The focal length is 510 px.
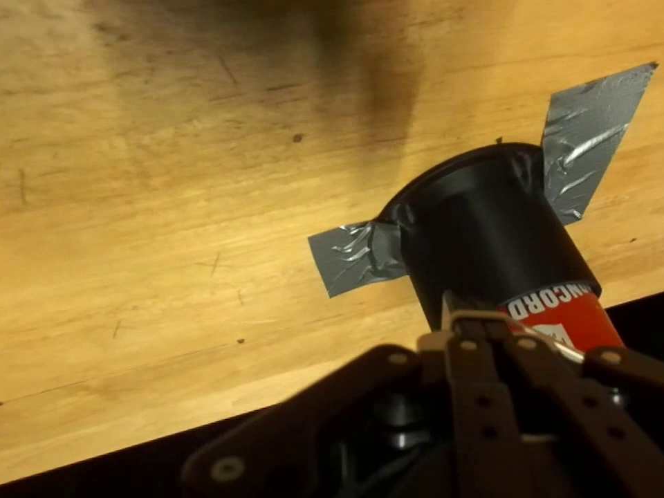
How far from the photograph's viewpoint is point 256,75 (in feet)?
0.551

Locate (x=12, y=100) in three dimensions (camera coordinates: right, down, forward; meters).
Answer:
(-0.092, -0.043, 0.156)

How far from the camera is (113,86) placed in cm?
16.0

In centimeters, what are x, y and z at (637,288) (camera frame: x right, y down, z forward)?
(27.9, 3.6, 44.2)

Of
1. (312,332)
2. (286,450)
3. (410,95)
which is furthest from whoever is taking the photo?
(312,332)

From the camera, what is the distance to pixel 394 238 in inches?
10.22

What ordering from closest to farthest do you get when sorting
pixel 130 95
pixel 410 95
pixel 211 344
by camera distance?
pixel 130 95 → pixel 410 95 → pixel 211 344

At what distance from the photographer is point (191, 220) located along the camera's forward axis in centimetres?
22.0

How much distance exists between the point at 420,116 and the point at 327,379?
0.127 m

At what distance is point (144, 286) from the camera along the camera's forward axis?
9.80 inches

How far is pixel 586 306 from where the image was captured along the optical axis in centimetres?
20.6

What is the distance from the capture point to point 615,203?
1.018 feet

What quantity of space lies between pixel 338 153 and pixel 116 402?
0.244 meters

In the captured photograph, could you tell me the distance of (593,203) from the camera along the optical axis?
0.991 ft

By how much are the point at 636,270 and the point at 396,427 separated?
0.377 metres

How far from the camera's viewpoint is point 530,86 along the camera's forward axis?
8.04 inches

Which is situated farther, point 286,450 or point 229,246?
point 229,246

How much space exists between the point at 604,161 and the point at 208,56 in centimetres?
21.5

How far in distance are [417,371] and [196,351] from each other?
228 mm

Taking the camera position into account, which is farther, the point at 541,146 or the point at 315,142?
the point at 541,146

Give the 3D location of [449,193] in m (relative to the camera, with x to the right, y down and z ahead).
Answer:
(0.055, -0.026, 0.232)

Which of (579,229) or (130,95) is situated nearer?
(130,95)

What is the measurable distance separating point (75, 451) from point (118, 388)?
0.367 feet
